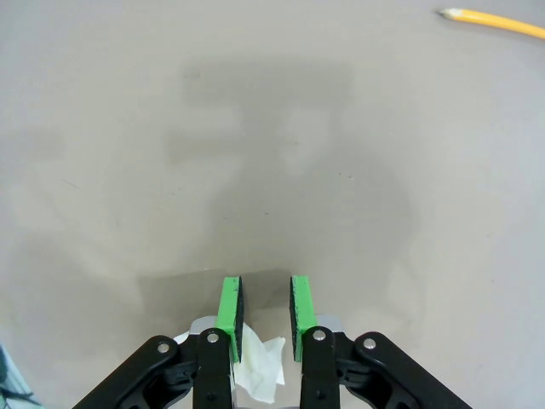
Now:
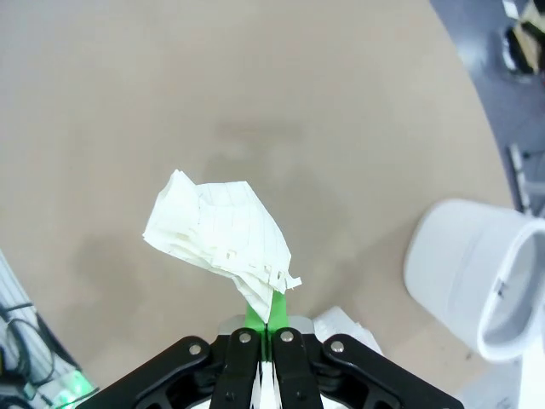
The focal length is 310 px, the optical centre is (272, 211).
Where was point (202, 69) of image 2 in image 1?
[429, 283]
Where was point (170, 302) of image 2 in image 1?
out of view
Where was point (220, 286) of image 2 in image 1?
out of view
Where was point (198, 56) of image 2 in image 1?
[435, 262]
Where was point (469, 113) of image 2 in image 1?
out of view
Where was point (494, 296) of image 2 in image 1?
out of view
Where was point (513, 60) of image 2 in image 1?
out of view
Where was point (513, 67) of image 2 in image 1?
out of view
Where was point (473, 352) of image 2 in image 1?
out of view
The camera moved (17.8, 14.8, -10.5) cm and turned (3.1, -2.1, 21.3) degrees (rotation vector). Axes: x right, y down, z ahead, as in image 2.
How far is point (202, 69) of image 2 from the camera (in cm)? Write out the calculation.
In image 1: (429, 283)
Lens distortion: too large to triangulate
Estimated depth ≈ 26.7 cm
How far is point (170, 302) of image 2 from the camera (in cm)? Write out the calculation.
In image 1: out of view, so can't triangulate
Estimated depth ≈ 30.2 cm
